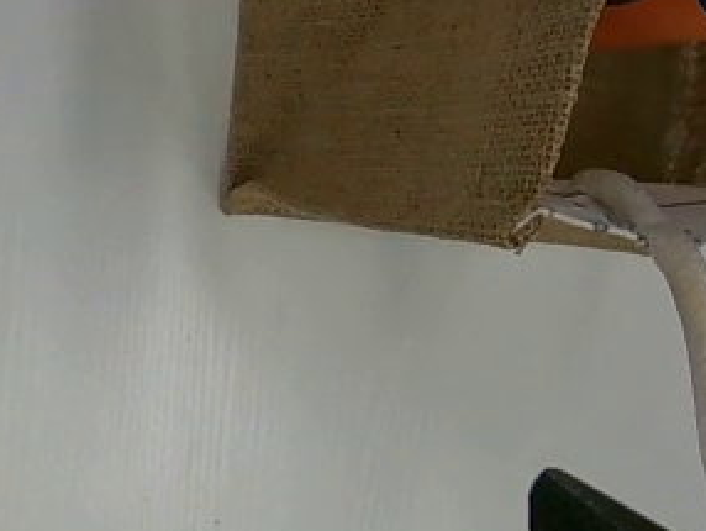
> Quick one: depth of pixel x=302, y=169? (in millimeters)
315
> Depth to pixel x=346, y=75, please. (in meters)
0.302
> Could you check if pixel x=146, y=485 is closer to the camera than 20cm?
no
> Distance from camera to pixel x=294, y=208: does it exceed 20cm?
yes
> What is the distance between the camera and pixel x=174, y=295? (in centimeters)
35.0
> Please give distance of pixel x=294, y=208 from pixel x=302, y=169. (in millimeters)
13
